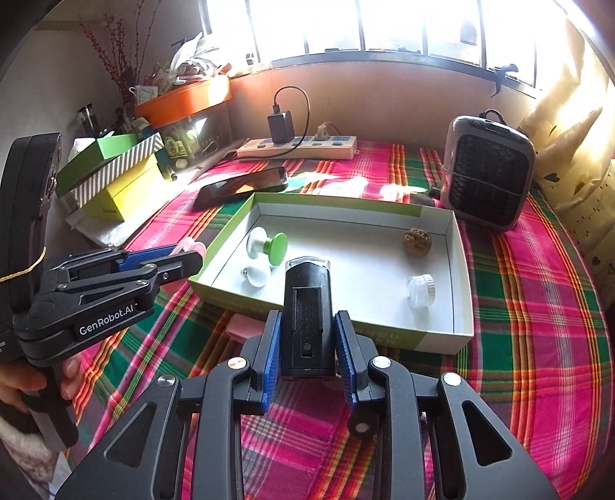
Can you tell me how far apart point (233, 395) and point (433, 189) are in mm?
350

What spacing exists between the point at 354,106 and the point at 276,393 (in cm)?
56.5

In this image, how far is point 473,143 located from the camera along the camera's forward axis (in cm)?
18.8

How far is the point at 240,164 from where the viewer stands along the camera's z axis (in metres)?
0.472

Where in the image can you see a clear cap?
(419, 291)

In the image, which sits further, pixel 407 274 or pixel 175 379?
pixel 407 274

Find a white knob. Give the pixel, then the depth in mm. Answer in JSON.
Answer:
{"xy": [257, 274], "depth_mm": 211}

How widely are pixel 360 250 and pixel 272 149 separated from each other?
319 mm

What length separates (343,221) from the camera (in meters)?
0.274

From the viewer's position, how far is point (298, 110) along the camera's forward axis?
0.519 metres

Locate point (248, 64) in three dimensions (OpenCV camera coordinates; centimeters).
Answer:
(-15.7, -53.1, 47.2)

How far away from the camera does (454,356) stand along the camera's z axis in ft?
0.492

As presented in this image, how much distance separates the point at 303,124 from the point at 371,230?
0.427m

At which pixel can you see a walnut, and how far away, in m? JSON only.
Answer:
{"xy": [416, 240], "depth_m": 0.212}

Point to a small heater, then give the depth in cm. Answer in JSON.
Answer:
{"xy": [486, 172], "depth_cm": 19.6}

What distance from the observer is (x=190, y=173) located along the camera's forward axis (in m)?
0.497

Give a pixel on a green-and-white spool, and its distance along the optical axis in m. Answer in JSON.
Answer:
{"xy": [268, 242], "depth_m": 0.227}

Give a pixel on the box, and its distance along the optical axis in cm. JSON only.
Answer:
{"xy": [338, 206], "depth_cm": 26.3}

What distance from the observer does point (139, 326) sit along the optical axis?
0.208m

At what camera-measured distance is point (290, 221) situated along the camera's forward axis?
28.9 centimetres

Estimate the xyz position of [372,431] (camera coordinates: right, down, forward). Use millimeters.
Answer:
(42, 109, 116)

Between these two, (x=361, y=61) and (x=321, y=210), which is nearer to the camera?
(x=321, y=210)

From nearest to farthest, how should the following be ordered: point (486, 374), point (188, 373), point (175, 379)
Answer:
point (175, 379)
point (486, 374)
point (188, 373)
